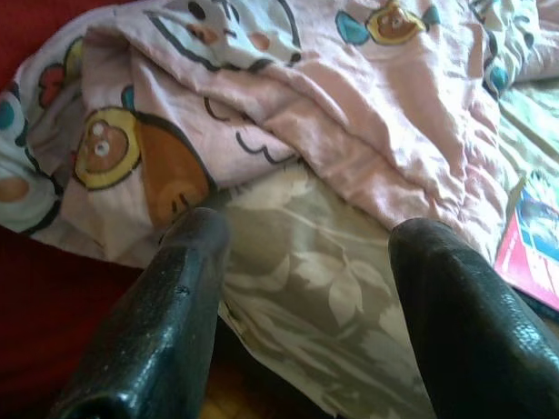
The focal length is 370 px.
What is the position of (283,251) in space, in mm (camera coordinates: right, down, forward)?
(4, 37, 321)

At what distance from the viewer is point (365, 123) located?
33.3 centimetres

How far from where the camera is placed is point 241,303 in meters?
0.380

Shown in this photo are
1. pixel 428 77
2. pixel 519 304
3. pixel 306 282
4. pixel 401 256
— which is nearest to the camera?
pixel 519 304

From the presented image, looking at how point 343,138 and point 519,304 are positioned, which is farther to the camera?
point 343,138

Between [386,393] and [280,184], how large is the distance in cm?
21.8

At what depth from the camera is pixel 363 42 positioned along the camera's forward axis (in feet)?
1.362

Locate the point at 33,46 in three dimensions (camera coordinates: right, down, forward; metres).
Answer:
(-0.236, -0.156, 0.353)

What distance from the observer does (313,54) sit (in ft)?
1.231

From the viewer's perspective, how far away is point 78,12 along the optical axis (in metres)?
0.377

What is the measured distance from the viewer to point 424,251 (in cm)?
8.1

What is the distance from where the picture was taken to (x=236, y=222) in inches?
13.16

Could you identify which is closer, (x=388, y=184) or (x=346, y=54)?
(x=388, y=184)

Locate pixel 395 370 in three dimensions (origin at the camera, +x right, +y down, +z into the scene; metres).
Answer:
(0.098, 0.136, 0.303)

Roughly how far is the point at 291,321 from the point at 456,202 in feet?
0.608

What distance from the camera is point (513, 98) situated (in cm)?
46.1

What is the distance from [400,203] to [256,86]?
167 mm

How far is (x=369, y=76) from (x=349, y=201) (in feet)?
0.492

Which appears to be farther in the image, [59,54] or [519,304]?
[59,54]

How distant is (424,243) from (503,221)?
11.07 inches

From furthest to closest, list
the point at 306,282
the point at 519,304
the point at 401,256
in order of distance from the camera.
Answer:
the point at 306,282
the point at 401,256
the point at 519,304

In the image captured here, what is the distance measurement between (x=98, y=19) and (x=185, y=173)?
0.210m

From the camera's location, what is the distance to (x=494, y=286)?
0.063 meters
